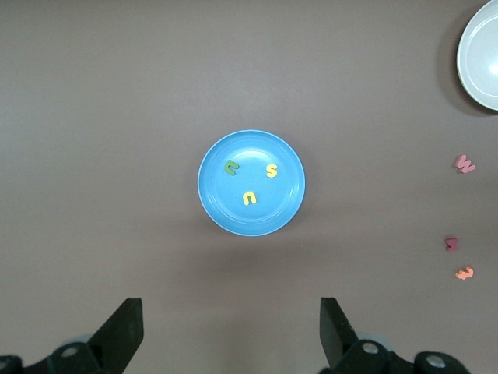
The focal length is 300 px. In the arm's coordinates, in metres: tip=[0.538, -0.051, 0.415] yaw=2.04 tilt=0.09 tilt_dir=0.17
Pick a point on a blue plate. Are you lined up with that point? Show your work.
Blue plate: at (251, 173)
Spot straight below the gripper: (251, 185)
Gap right in the image ≈ 0.000 m
Gap up in the image ≈ 0.022 m
Image right, in the arm's axes = (cos(yaw), sin(yaw)) = (cos(2.04), sin(2.04)) = (-0.452, 0.892)
Image up, in the arm's axes = (-sin(yaw), cos(yaw)) = (-0.892, -0.452)
Move = gap right × image right + gap up × image up = 0.000 × (-0.452, 0.892) + 0.022 × (-0.892, -0.452) = (-0.020, -0.010) m
Goal = tip + move = (0.538, -0.051) + (-0.020, -0.010) = (0.518, -0.061) m
Distance to move = √((-0.020)² + (-0.010)²) = 0.022 m
Lined up (within 0.02 m)? 0.022 ≥ 0.02, so no
